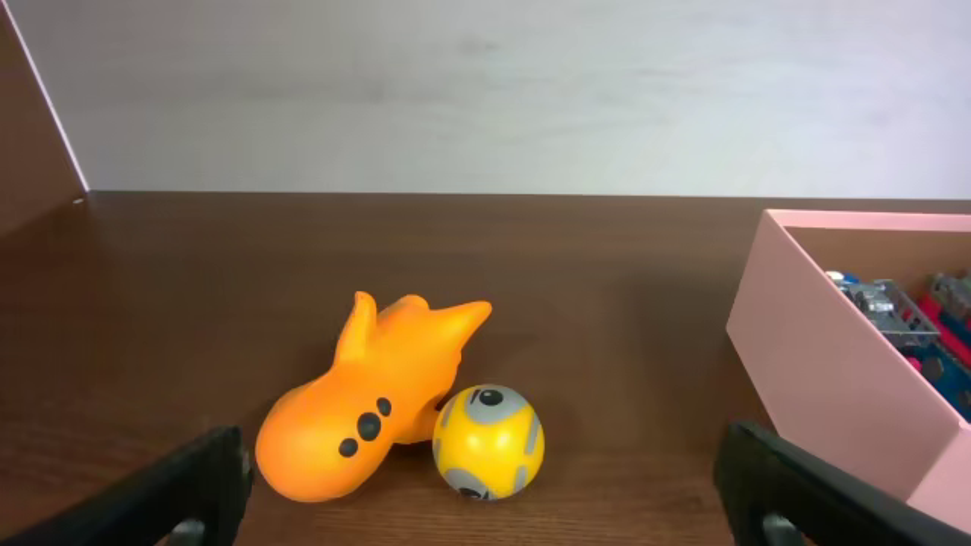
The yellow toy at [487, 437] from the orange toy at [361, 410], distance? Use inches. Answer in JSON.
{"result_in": 2.5}

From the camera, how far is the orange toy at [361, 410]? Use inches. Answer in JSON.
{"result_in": 9.6}

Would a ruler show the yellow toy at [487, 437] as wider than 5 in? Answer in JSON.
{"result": false}

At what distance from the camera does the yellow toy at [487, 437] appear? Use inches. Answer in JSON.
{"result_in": 9.4}

